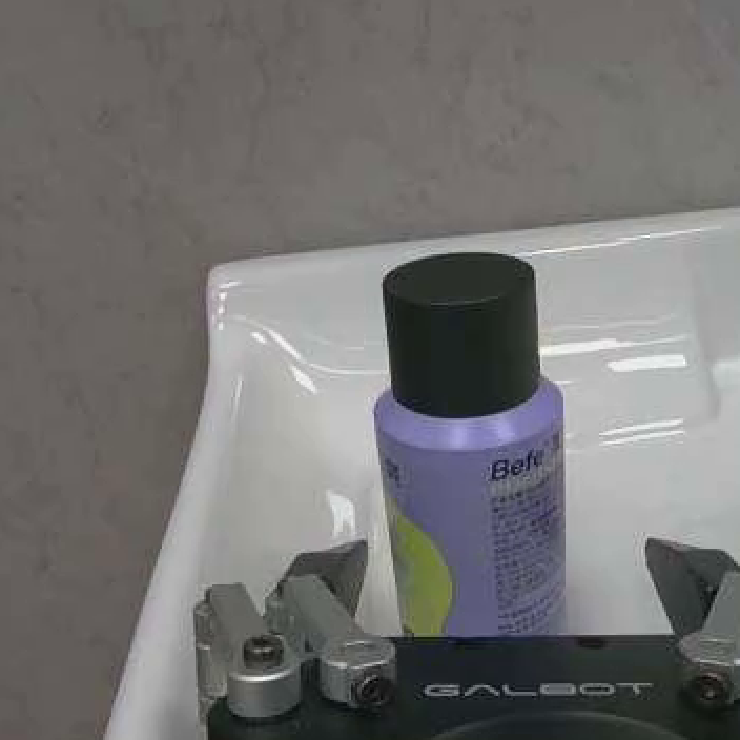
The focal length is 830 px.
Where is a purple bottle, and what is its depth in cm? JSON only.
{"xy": [467, 415], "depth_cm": 18.1}
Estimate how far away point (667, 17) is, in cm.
35.6
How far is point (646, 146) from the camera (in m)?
0.380
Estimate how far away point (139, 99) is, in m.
0.338
